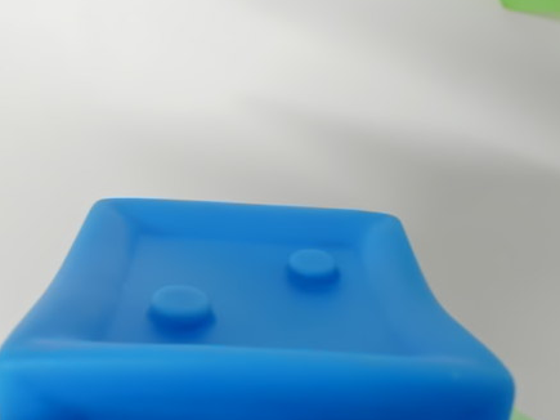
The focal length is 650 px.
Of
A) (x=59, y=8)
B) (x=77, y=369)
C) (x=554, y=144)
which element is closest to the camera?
(x=77, y=369)

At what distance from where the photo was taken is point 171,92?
0.221 meters

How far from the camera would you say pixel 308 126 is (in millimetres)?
227

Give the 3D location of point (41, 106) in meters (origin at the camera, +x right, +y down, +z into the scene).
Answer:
(-0.082, -0.036, 0.221)

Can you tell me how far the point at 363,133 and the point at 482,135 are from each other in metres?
0.041

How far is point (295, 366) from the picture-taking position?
0.248 feet

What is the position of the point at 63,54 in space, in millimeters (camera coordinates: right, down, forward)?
(-73, -52, 216)

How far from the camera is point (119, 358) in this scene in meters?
0.074

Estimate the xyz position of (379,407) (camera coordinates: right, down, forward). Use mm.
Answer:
(11, 23, 77)

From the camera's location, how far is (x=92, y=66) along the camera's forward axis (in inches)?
8.56

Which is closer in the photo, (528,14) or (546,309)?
(528,14)

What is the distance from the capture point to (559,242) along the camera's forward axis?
24.3 cm

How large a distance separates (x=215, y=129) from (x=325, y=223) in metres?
0.124

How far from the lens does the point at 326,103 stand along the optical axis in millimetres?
224

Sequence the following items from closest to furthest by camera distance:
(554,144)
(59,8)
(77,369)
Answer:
(77,369), (59,8), (554,144)

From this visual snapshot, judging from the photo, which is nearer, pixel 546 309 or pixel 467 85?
pixel 467 85

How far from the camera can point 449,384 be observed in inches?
3.03

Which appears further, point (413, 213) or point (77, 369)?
point (413, 213)

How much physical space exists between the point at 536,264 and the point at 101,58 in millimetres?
172

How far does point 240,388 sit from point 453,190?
0.176m

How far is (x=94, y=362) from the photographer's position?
74 millimetres

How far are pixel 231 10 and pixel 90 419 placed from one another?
0.540 ft

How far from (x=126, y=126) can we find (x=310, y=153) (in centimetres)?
6.5
